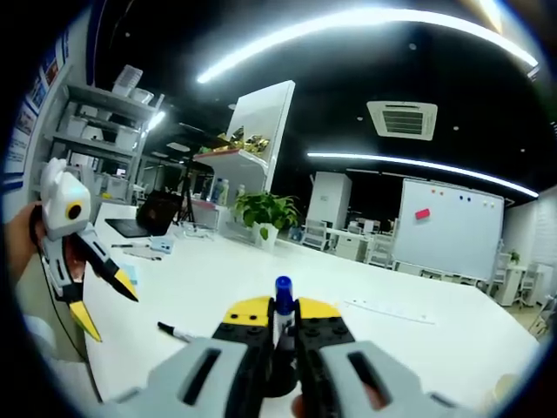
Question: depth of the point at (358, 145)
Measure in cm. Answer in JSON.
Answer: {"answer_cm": 361.5}

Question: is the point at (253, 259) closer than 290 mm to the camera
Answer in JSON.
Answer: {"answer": false}

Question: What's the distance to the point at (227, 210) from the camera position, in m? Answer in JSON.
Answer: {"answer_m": 1.076}

